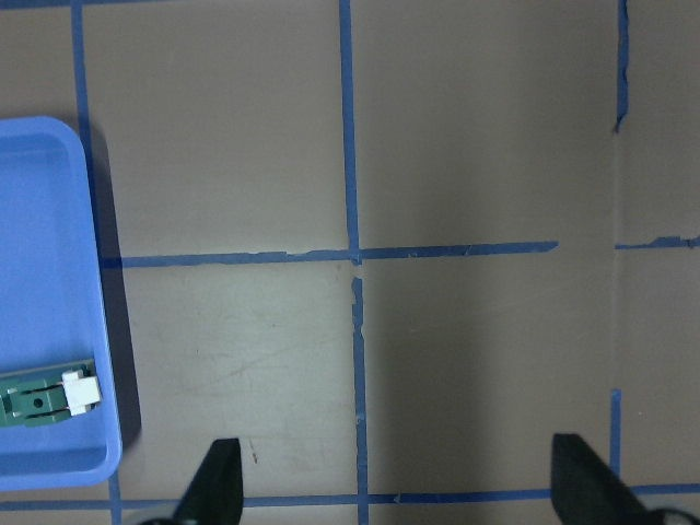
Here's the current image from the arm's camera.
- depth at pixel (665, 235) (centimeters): 46.0
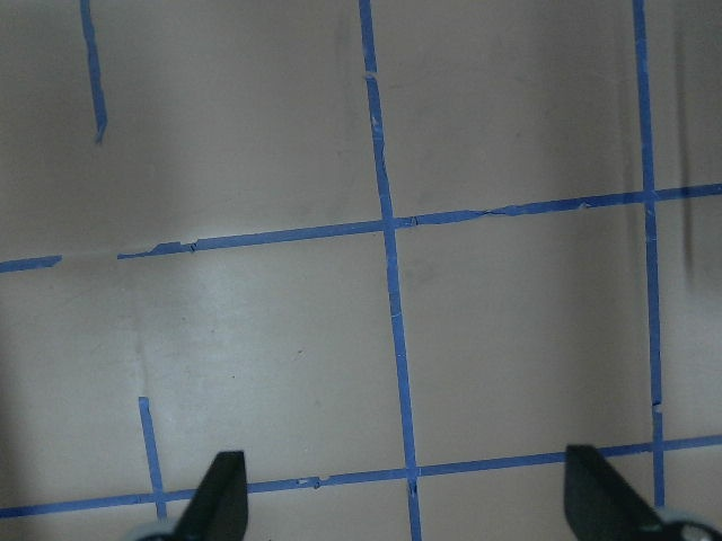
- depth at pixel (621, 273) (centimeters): 48.2
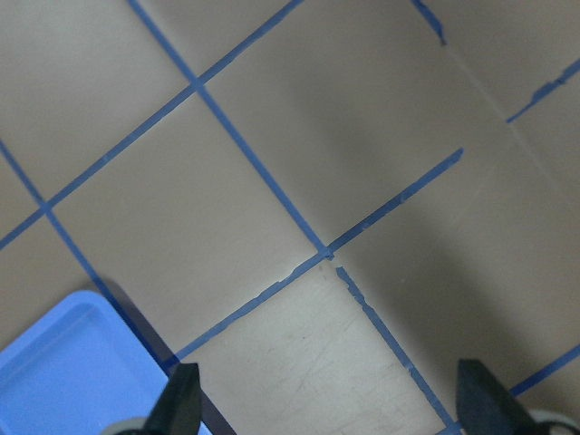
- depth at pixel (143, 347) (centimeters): 46.3
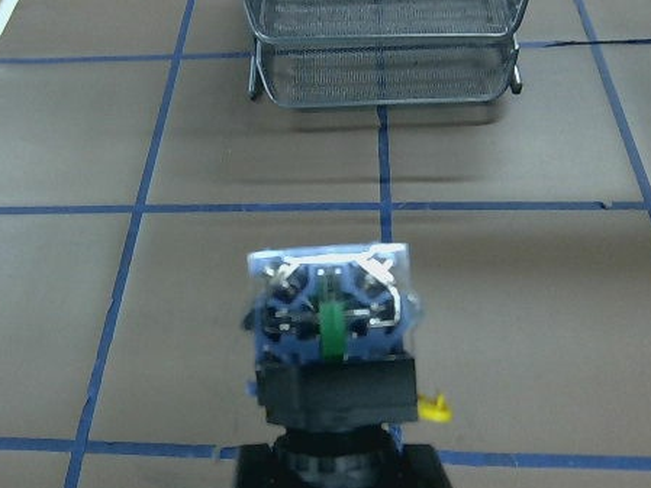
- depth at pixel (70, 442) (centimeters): 50.3
